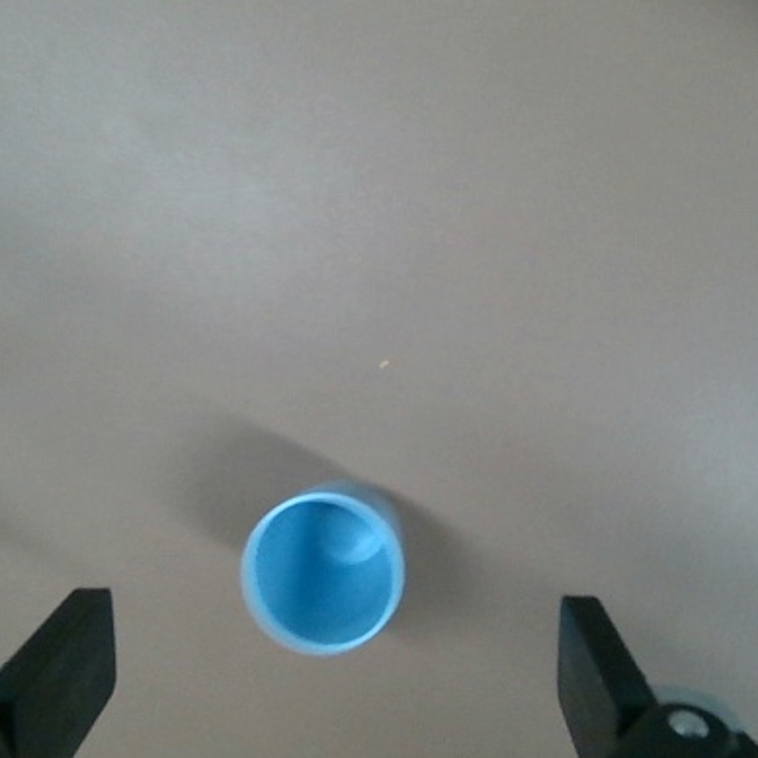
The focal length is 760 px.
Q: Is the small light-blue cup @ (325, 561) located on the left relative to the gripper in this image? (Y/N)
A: Y
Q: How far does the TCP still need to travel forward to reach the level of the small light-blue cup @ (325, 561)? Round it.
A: Close to 12 inches.
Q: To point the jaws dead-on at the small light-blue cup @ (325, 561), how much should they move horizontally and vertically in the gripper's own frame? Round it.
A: Move the gripper 1 inch left and 4 inches down.
